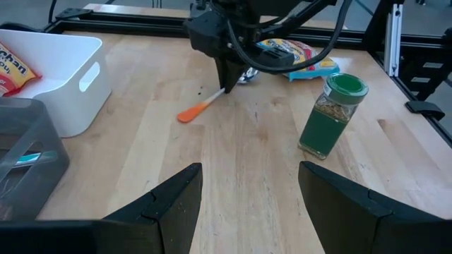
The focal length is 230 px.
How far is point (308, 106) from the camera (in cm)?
38.7
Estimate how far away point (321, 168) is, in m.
0.095
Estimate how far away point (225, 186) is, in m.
0.272
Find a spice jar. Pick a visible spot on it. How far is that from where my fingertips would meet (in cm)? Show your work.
Where the fingertips would meet: at (249, 169), depth ≈ 11.0 cm
Spice jar: at (346, 89), depth ≈ 24.8 cm
Forward = object depth - fingertip depth = 24.8 - 11.0 = 13.8 cm
Right of the fingertips ≈ 11.9 cm
Down from the fingertips ≈ -6.3 cm
Total distance = √(forward² + right² + down²) = √(13.8² + 11.9² + (-6.3)²) = 19.3 cm
